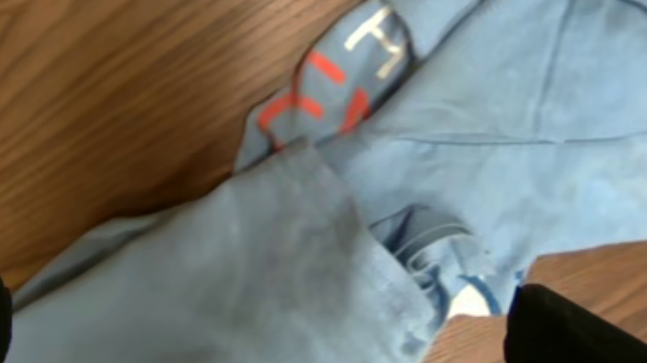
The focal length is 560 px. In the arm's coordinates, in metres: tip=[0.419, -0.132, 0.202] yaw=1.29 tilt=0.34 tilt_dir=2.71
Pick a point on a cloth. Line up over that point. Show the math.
Cloth: pixel (505, 124)
Where the gripper would land: (241, 123)
Gap right in the picture ≈ 0.135 m
Gap up in the picture ≈ 0.002 m
Picture right, in the arm's axes = (cos(yaw), sin(yaw)) = (cos(1.29), sin(1.29)) = (0.277, 0.961)
Picture up, in the arm's axes = (-sin(yaw), cos(yaw)) = (-0.961, 0.277)
Move = gap right · picture right + gap up · picture up = 0.135 · (0.277, 0.961) + 0.002 · (-0.961, 0.277) = (0.035, 0.130) m
New position = tip + move = (0.419, -0.132) + (0.035, 0.130) = (0.454, -0.002) m
Distance to move = √(0.035² + 0.130²) = 0.135 m
Already lined up (within 0.02 m)? 0.135 ≥ 0.02, so no
